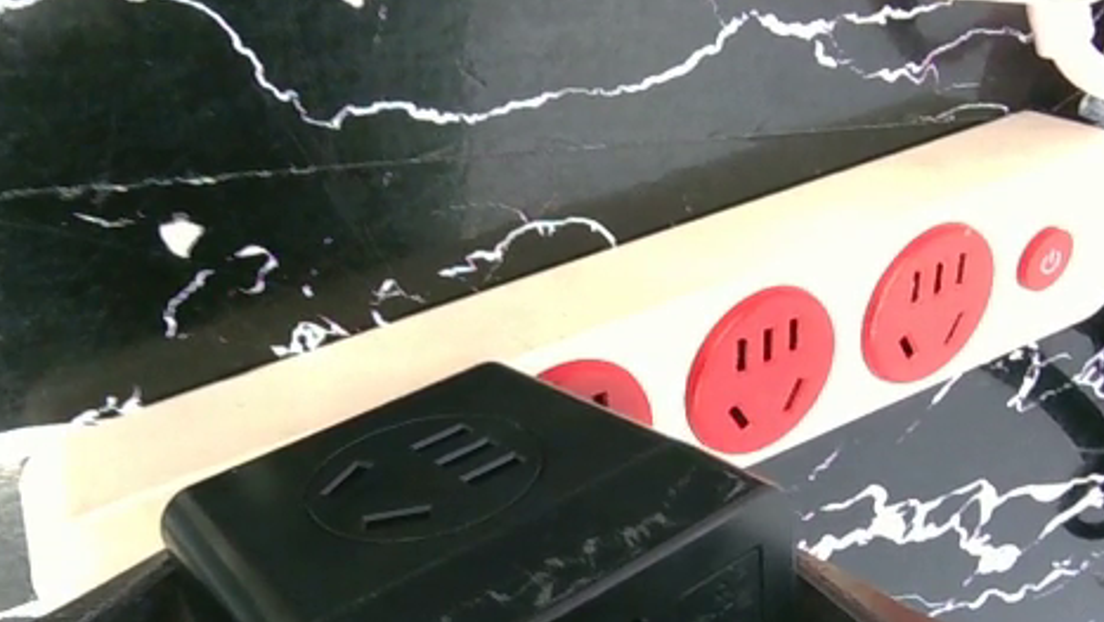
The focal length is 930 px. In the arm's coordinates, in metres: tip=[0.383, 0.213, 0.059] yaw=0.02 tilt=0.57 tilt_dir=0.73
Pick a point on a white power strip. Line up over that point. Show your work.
White power strip: pixel (1041, 190)
Spot straight below the gripper: (475, 558)
Gap right in the image ≈ 0.146 m
Gap up in the image ≈ 0.038 m
Image right, in the arm's axes = (cos(yaw), sin(yaw)) = (cos(0.02), sin(0.02)) = (1.000, 0.020)
Image up, in the arm's axes = (-sin(yaw), cos(yaw)) = (-0.020, 1.000)
Move = gap right × image right + gap up × image up = 0.146 × (1.000, 0.020) + 0.038 × (-0.020, 1.000) = (0.145, 0.041) m
Goal = tip + move = (0.383, 0.213) + (0.145, 0.041) = (0.528, 0.254) m
Length of the move = √(0.145² + 0.041²) = 0.151 m
Lined up before moving (within 0.02 m)? 0.151 ≥ 0.02, so no
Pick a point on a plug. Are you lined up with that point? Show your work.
Plug: pixel (490, 606)
Spot straight below the gripper: (475, 558)
Gap right in the image ≈ -0.017 m
Gap up in the image ≈ 0.026 m, ignoring height (the point only appears below the landing spot because of the viewpoint)
Image right, in the arm's axes = (cos(yaw), sin(yaw)) = (cos(0.02), sin(0.02)) = (1.000, 0.020)
Image up, in the arm's axes = (-sin(yaw), cos(yaw)) = (-0.020, 1.000)
Move = gap right × image right + gap up × image up = -0.017 × (1.000, 0.020) + 0.026 × (-0.020, 1.000) = (-0.018, 0.026) m
Goal = tip + move = (0.383, 0.213) + (-0.018, 0.026) = (0.365, 0.239) m
Length of the move = √((-0.018)² + 0.026²) = 0.032 m
Lined up (within 0.02 m)? 0.032 ≥ 0.02, so no
